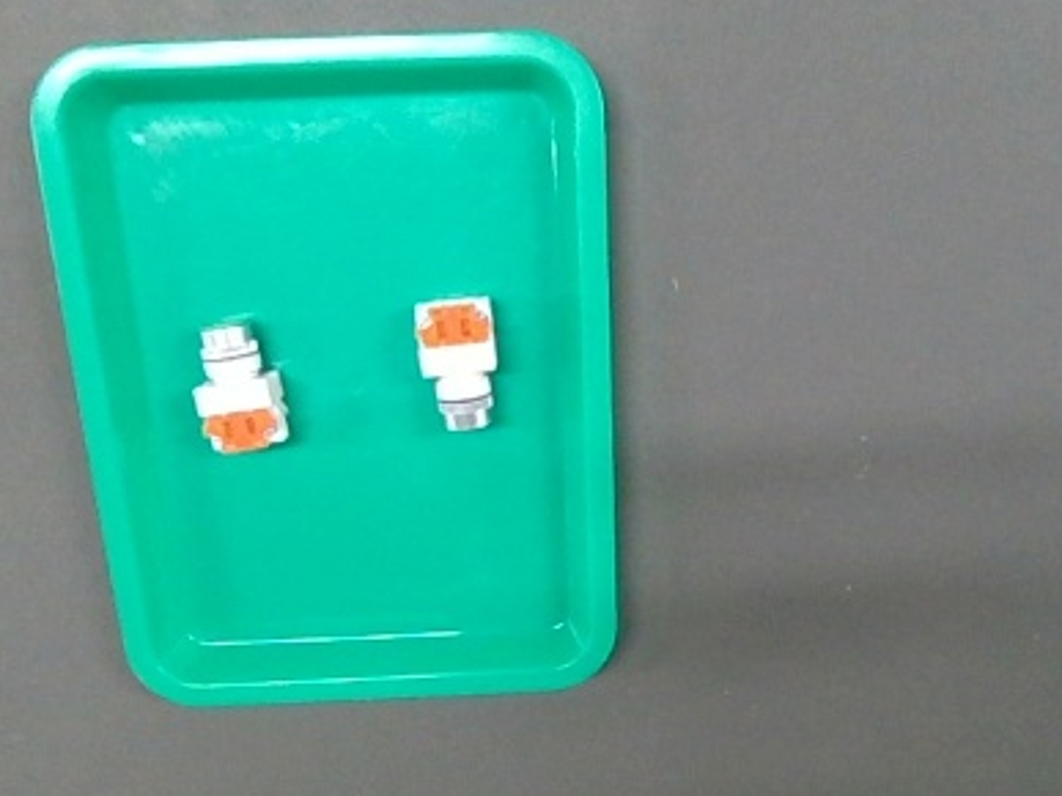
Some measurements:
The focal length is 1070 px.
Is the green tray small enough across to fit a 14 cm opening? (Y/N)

N

